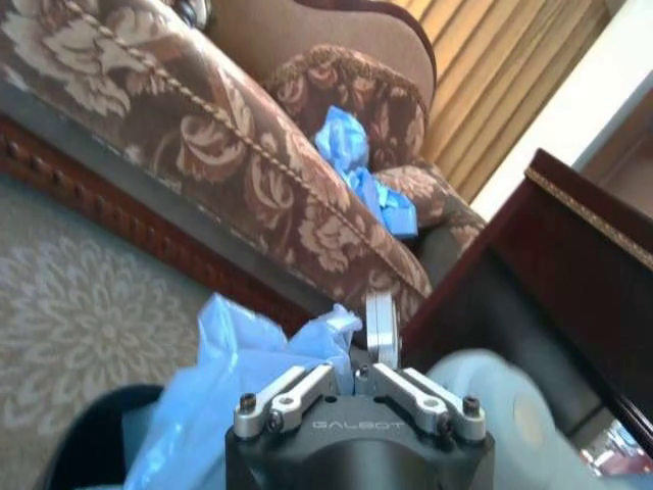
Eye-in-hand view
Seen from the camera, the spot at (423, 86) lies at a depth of 1.96 m.
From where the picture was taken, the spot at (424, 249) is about 1.39 m away.
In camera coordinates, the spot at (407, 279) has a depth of 1.11 m.
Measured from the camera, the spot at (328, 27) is 1.61 m away.
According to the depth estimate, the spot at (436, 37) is 2.51 m from the camera.
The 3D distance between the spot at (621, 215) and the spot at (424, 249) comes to 0.86 m.
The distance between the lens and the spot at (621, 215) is 0.53 m.
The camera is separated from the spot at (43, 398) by 0.58 m.
